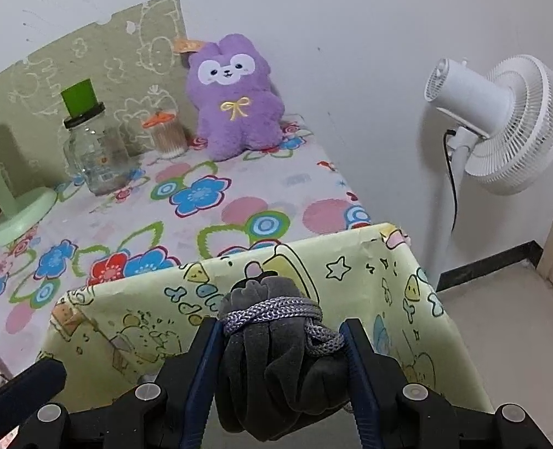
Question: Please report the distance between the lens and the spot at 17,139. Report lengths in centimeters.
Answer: 54

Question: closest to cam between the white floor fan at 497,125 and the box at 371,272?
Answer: box

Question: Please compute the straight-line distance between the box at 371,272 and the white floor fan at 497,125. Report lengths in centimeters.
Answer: 51

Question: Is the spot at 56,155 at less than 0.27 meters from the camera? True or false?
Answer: false

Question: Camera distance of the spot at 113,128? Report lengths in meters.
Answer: 0.49

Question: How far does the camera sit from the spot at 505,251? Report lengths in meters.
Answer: 1.04

